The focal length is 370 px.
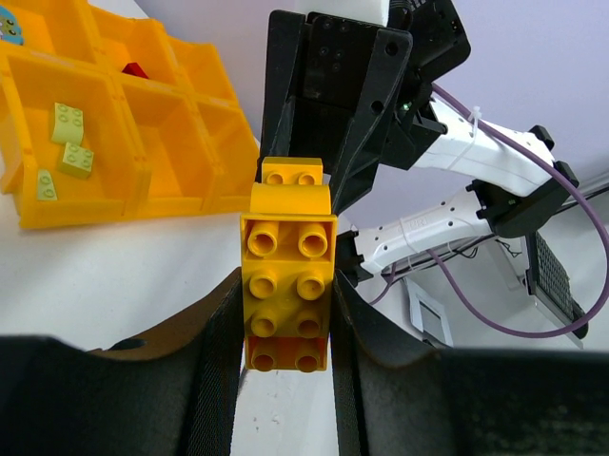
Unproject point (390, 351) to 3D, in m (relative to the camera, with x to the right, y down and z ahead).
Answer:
(0.017, 0.024, 0.073)

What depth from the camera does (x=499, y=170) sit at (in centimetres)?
43.3

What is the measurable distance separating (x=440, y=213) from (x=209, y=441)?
1.674 ft

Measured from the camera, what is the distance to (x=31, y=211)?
1.192 feet

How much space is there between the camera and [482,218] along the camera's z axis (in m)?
0.507

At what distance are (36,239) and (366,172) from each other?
0.358 m

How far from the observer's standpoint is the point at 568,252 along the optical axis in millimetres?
993

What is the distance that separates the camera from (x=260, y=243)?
12.6 cm

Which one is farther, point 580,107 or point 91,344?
point 580,107

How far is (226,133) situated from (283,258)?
58.3 cm

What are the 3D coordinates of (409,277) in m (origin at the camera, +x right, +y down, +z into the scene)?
(0.307, 0.137, 1.074)

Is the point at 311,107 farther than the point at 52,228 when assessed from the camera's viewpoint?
No

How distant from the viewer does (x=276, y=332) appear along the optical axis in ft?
0.442

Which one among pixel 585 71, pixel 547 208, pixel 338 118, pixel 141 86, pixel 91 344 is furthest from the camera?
pixel 585 71

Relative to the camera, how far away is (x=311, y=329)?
0.135 meters

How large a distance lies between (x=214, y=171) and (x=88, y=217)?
0.179 m

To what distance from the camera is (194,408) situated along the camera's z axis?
7.1cm
